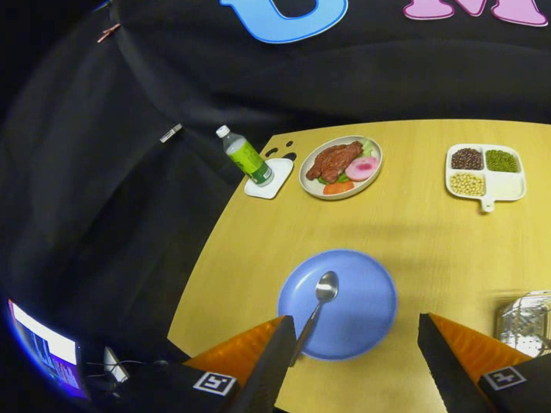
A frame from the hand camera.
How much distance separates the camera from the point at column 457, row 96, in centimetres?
About 45.3 cm
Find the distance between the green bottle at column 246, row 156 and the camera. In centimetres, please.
About 62.3 cm
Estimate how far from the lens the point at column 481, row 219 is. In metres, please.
About 0.316 m
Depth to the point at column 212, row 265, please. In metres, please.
About 0.598 m
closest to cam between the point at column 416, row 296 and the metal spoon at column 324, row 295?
The point at column 416, row 296
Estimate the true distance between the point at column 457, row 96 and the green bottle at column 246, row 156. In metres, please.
About 0.558 m
